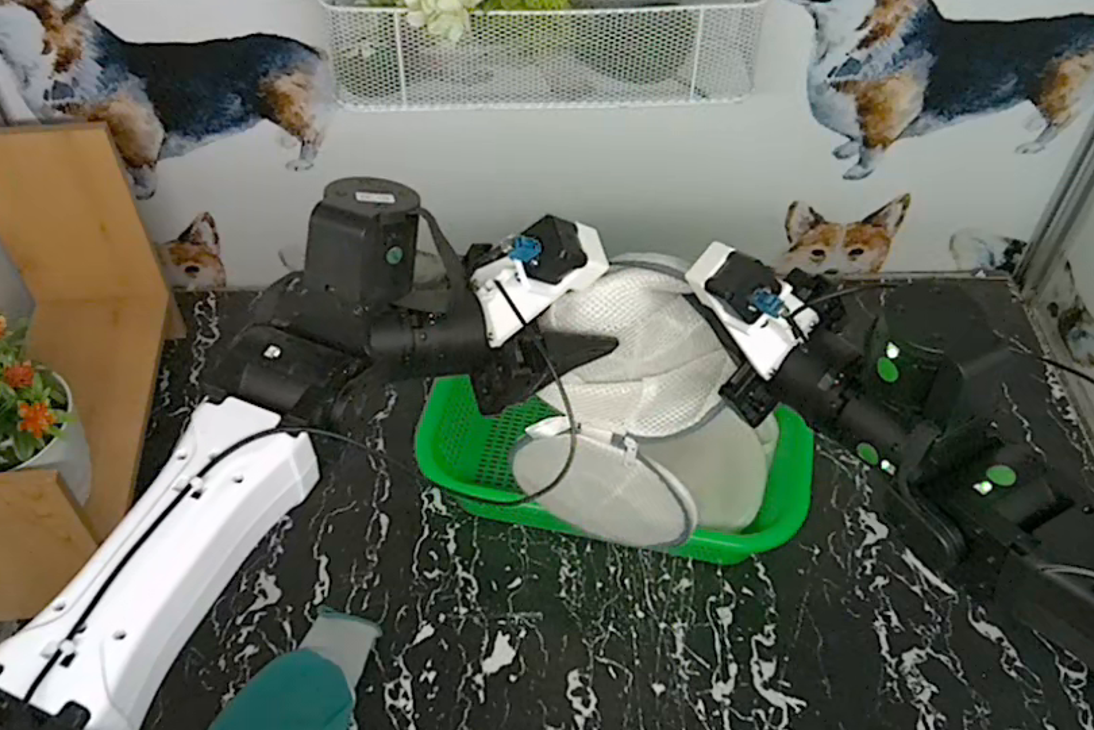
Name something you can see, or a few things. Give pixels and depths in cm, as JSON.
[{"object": "green work glove", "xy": [287, 704], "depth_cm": 91.1}, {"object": "wooden shelf", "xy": [70, 222], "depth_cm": 105.0}]
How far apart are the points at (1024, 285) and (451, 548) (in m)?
0.798
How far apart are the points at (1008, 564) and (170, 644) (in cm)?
43.3
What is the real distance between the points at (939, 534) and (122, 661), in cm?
42.6
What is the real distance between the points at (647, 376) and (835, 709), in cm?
38.9
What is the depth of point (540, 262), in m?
0.593
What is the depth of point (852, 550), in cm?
100.6
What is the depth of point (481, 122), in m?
1.113
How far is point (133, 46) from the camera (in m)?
1.035
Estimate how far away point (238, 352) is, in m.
0.565
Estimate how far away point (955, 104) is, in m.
1.109
